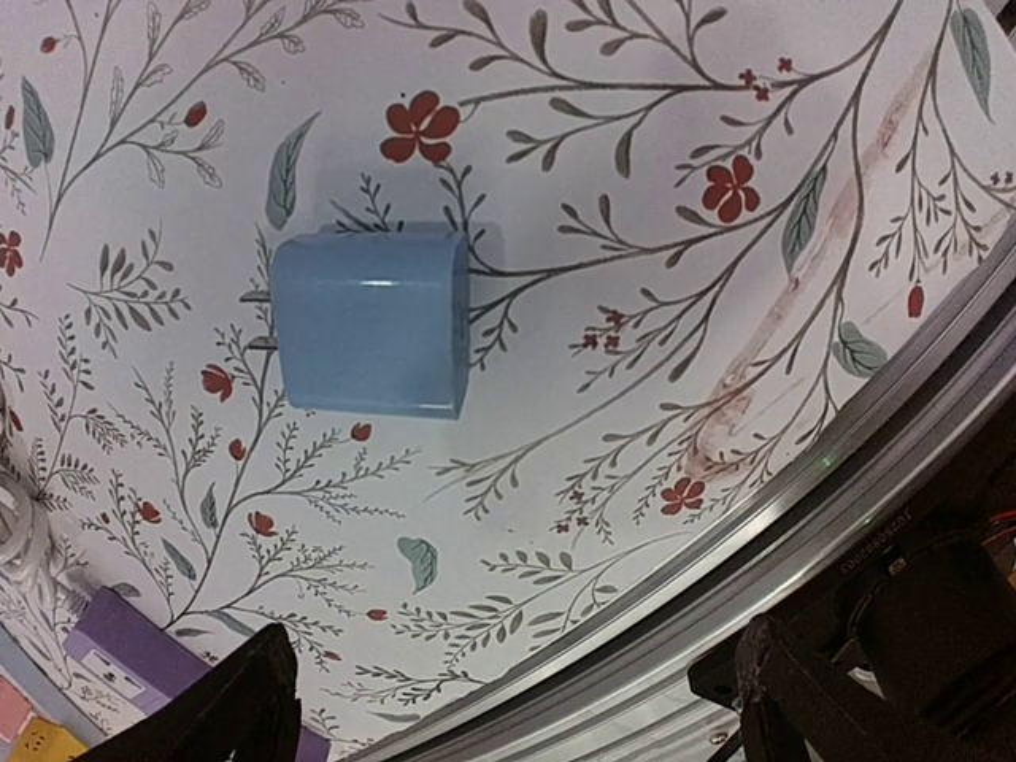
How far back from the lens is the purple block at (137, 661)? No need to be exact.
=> about 197 millimeters
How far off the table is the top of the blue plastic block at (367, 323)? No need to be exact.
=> about 28 millimeters
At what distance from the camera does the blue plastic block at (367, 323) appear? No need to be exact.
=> about 112 millimeters
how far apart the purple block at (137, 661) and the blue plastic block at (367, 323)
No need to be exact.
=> about 230 millimeters
